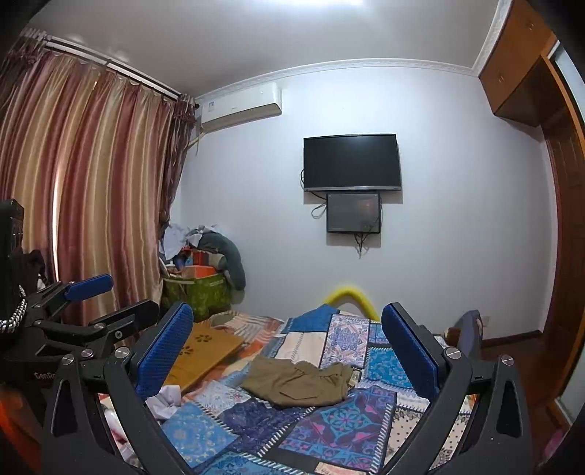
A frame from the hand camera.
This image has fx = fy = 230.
(1) What's the depth to the tan folding board at (205,350)? Roughly is fine.
Solution: The tan folding board at (205,350) sits about 0.8 metres away.
(2) Quick one: depth of the point at (250,222)? Roughly is fine.
Solution: Depth: 1.9 metres.
(3) What is the distance between the point at (112,240) and the bedspread at (336,420), measured point to point? Roughly is fine.
Solution: 1.7 metres or so.
(4) what is distance of the green bin at (199,297) to the camera
Roughly is fine.
Solution: Looks like 1.5 metres.
(5) Please determine whether the point at (112,240) is closer to the camera than the bedspread at (336,420). (yes/no)
Solution: No.
(6) If you stretched a string from the tan folding board at (205,350) straight to the green bin at (199,297), how long would it be? Roughly is fine.
Solution: 0.8 metres
